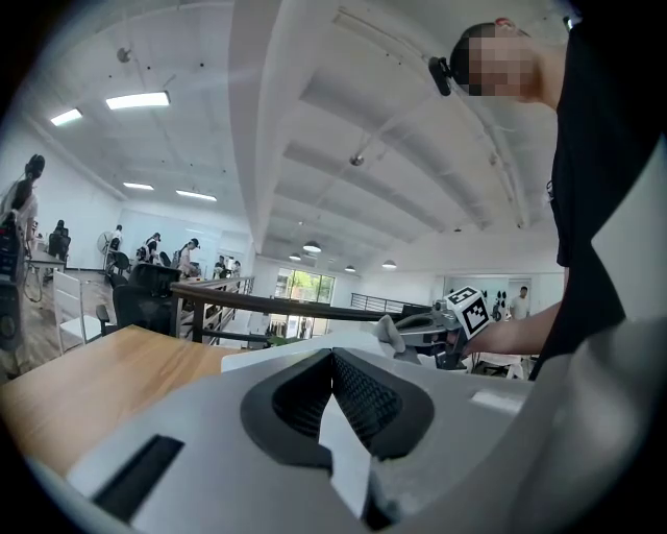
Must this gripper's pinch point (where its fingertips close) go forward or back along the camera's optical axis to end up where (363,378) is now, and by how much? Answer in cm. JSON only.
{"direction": "back", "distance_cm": 3.7}

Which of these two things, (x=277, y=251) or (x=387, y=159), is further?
(x=277, y=251)

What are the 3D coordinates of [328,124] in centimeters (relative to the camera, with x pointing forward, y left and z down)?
(208.4, 7.3, -238.2)

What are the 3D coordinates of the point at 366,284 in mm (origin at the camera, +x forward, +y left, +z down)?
(6056, -1298, 653)

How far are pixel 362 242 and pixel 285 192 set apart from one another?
3.398m

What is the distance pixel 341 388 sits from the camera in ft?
0.291

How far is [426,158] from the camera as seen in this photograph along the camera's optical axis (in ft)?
7.669

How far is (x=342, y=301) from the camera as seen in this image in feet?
20.014

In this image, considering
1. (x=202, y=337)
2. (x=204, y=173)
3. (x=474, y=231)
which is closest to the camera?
(x=202, y=337)

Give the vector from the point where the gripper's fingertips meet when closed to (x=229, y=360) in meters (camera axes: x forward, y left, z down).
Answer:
(0.087, 0.167, 0.090)

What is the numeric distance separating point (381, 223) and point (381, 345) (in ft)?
17.192

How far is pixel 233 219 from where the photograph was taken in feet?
14.837

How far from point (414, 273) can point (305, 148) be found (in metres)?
5.296

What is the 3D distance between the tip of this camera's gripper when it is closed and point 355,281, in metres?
6.140

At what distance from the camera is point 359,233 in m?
5.724

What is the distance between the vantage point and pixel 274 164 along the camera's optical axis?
9.734 ft

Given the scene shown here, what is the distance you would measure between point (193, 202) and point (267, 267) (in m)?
3.456

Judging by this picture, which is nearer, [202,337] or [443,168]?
[202,337]

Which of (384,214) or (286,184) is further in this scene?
(384,214)

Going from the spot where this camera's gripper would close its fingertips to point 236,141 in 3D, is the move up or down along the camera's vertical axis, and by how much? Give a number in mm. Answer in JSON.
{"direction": "up", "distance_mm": 1102}

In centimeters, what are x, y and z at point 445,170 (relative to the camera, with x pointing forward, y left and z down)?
(246.8, -225.7, -195.5)

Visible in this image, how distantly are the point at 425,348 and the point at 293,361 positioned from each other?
11.70 inches

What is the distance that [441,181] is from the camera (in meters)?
2.692

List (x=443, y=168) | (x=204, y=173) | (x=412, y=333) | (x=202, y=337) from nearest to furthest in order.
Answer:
1. (x=412, y=333)
2. (x=202, y=337)
3. (x=443, y=168)
4. (x=204, y=173)

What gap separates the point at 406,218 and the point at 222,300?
5103mm

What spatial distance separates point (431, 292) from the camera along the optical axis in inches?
201.80

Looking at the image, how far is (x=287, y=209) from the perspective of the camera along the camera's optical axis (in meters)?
4.781
